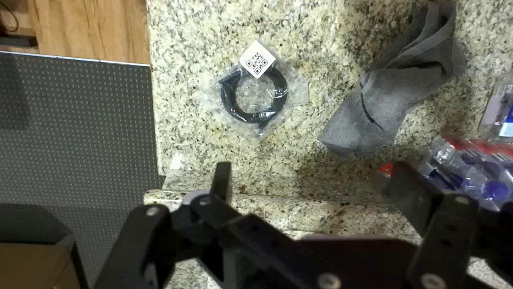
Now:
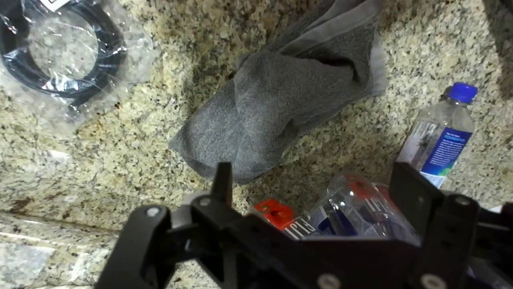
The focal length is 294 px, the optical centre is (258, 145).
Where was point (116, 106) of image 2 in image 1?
[283, 122]
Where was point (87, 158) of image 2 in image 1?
[267, 156]
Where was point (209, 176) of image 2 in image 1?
[343, 155]
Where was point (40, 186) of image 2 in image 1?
[244, 178]
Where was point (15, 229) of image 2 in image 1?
[251, 201]
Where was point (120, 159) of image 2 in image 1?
[285, 154]
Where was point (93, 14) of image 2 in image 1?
[272, 72]
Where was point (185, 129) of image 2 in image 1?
[328, 126]
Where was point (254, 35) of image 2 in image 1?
[365, 58]
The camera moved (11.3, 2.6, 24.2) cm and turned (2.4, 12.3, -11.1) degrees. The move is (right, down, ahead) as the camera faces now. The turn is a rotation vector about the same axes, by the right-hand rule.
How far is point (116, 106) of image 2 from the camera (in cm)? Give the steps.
In image 1: (283, 122)
Lens distortion: small
Without the rotation = (283, 122) rotated by (-2.4, -12.3, 11.1) degrees = (223, 133)
Shift in x = 223 - 116 = 107 px
Pixels from centre = 223 - 258 = -35 px
Depth = (focal length × move right - pixels from centre × move ahead) / shift = (294 × 11.3 - (-35) × 24.2) / 107 = (3322.2 - (-847)) / 107 = 4169.2 / 107 = 39.0 cm
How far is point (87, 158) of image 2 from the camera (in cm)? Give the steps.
In image 1: (267, 156)
Lens distortion: small
Without the rotation = (267, 156) rotated by (-2.4, -12.3, 11.1) degrees = (200, 164)
Shift in x = 200 - 87 = 113 px
Pixels from centre = 200 - 258 = -58 px
Depth = (focal length × move right - pixels from centre × move ahead) / shift = (294 × 11.3 - (-58) × 24.2) / 113 = (3322.2 - (-1403.6)) / 113 = 4725.8 / 113 = 41.8 cm
